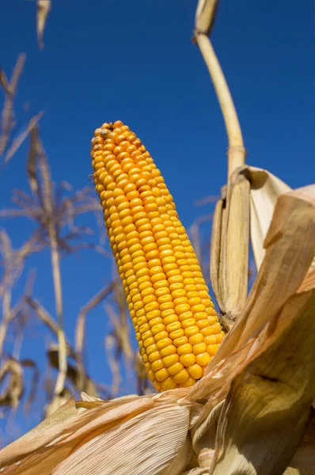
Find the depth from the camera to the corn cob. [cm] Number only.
49.1

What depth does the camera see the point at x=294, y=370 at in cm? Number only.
36.9

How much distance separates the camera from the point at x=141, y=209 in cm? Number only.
50.4

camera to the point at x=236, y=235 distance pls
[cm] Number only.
56.5

